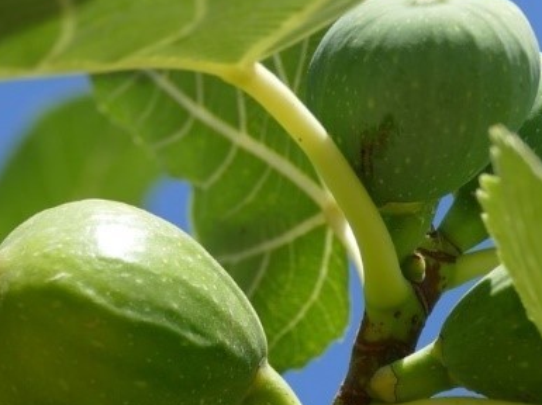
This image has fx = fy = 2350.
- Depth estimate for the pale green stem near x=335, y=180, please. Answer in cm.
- 39.0 cm or so.
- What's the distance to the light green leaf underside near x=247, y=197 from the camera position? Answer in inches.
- About 20.0 in from the camera.
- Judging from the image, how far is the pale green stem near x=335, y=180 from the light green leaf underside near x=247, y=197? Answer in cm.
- ~12.1 cm
